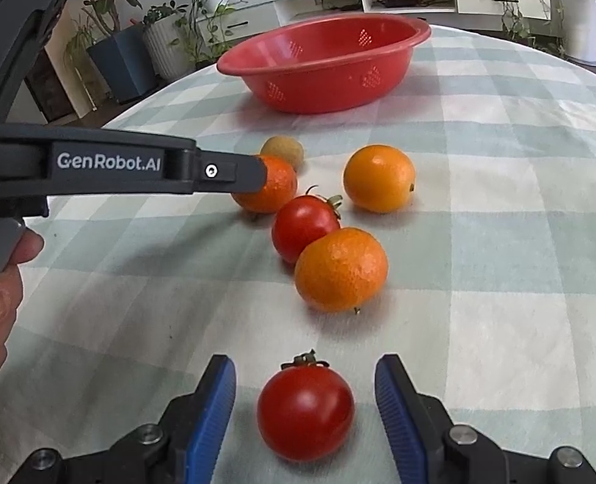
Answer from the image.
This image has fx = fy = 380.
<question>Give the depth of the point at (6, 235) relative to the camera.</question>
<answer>Measured from the camera, the point at (6, 235) is 10.9 centimeters away.</answer>
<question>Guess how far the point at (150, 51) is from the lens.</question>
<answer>From the viewpoint of this photo, the point at (150, 51) is 213.9 centimeters away.</answer>
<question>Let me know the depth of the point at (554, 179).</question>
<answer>Seen from the camera, the point at (554, 179) lies at a depth of 18.2 centimeters.</answer>
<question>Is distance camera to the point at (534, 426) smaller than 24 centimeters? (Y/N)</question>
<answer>Y</answer>
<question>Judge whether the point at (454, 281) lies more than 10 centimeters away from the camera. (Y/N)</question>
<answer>Y</answer>
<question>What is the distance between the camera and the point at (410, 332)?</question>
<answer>The camera is separated from the point at (410, 332) by 14.2 centimeters.</answer>
